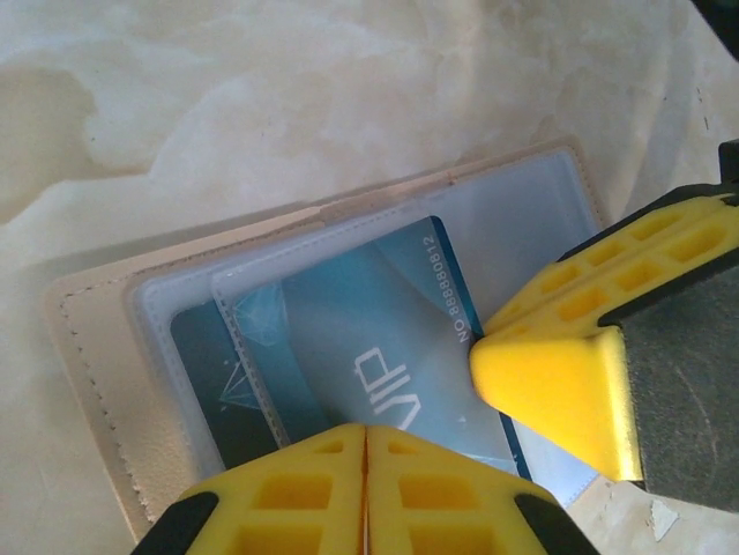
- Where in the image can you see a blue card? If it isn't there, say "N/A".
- (370, 347)
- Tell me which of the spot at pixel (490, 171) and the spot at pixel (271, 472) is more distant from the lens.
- the spot at pixel (490, 171)
